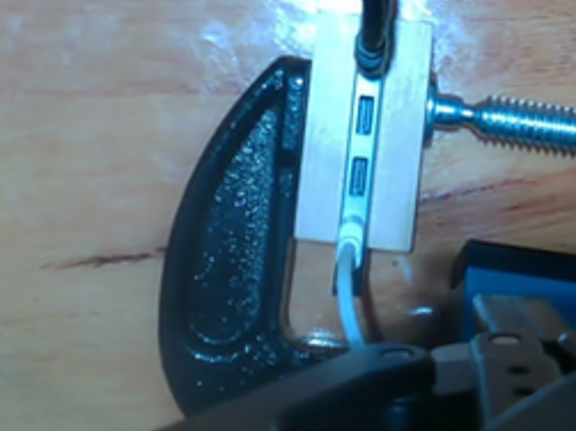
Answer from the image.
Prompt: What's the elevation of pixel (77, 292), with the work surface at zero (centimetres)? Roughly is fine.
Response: 0 centimeters.

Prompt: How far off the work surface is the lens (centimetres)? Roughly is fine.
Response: 36 centimeters.

